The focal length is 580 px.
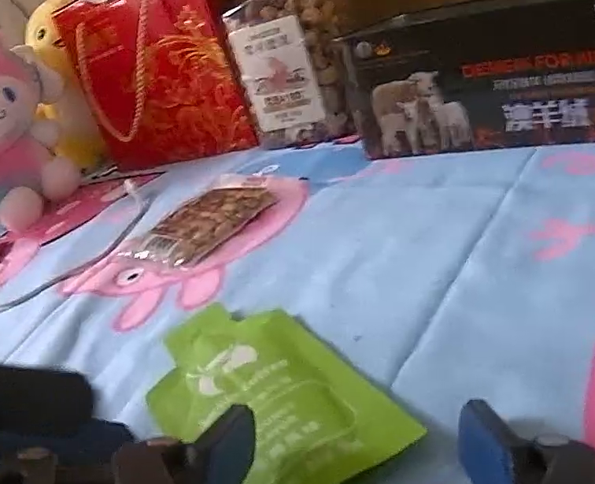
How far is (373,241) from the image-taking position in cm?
26.2

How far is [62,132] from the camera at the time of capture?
602 mm

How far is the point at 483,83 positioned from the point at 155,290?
20.7 centimetres

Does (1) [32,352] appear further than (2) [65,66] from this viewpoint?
No

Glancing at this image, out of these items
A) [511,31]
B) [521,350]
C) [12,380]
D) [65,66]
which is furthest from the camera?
[65,66]

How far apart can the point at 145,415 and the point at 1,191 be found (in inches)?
16.77

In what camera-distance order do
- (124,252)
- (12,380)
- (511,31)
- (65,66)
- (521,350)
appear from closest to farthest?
(12,380)
(521,350)
(511,31)
(124,252)
(65,66)

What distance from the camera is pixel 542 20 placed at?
0.268 m

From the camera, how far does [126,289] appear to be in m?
0.314

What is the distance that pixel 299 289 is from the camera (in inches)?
9.76

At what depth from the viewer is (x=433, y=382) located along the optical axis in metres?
0.169

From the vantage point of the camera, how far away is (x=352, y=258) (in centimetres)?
25.4

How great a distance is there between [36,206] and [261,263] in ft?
1.201

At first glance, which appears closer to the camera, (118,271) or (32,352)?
(32,352)

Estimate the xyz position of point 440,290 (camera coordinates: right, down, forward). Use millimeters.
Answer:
(52, 17, 210)

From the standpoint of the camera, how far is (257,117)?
0.463m

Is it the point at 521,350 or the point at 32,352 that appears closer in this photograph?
the point at 521,350

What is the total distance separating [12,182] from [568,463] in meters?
0.579

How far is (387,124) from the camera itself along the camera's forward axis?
0.346m

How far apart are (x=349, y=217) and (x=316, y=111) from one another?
164 mm

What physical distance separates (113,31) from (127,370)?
374mm

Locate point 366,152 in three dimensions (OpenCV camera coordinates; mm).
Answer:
(43, -57, 366)

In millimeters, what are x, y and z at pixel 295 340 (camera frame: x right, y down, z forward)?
(-1, 35, 207)
